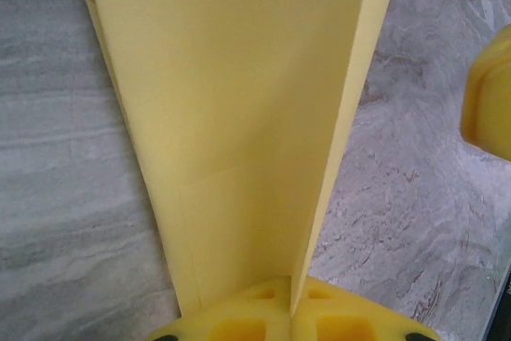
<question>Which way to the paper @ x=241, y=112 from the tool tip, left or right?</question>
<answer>Left</answer>
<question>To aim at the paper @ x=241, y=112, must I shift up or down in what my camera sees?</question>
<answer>Up</answer>
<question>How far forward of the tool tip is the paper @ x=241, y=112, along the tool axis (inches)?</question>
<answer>0.2 inches</answer>
